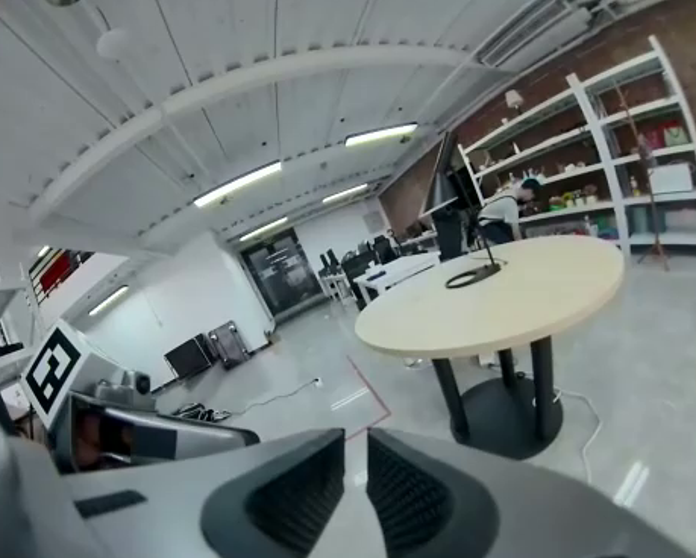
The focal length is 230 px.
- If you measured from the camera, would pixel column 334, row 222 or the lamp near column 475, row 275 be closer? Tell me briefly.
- The lamp near column 475, row 275 is closest.
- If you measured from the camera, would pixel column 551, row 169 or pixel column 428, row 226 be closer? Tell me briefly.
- Pixel column 551, row 169 is closest.
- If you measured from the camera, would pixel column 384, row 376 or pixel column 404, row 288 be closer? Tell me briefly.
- Pixel column 404, row 288 is closest.
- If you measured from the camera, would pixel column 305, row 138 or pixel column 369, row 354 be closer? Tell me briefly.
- Pixel column 369, row 354 is closest.
